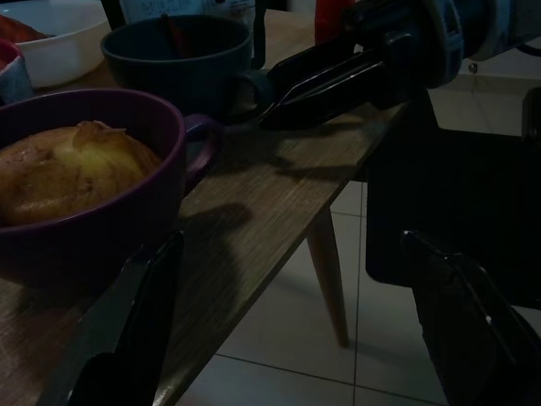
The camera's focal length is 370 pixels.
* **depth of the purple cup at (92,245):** 5.0 in
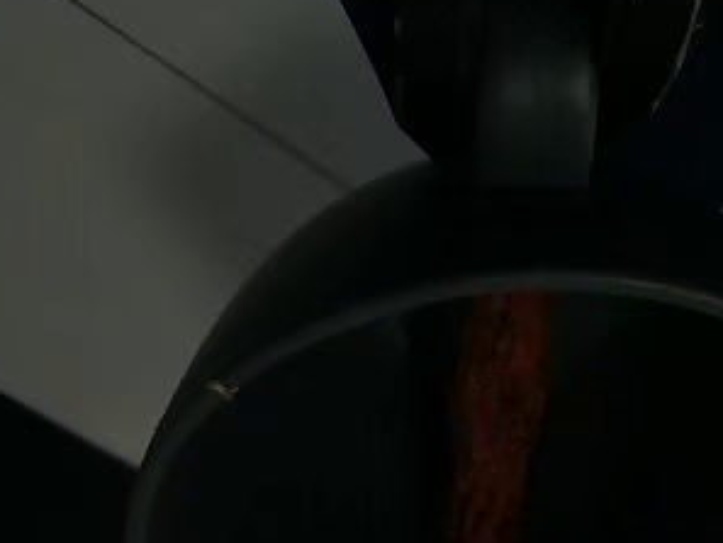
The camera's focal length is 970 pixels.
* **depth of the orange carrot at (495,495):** 5.5 in
